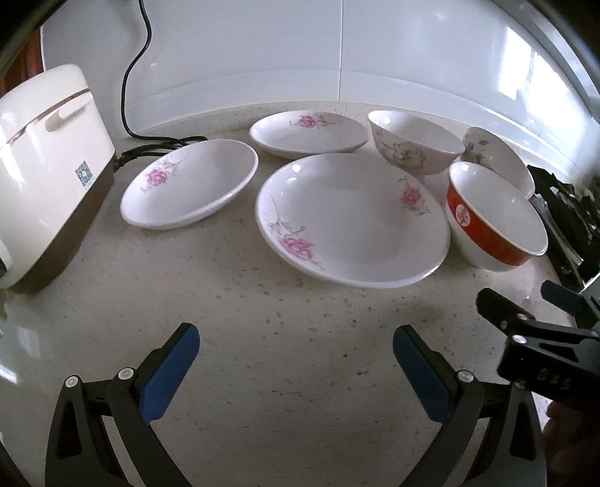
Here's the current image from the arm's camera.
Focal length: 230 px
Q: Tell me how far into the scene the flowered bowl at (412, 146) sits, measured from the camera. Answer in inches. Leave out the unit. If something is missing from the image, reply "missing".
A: 6.3
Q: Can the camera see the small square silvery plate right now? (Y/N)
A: N
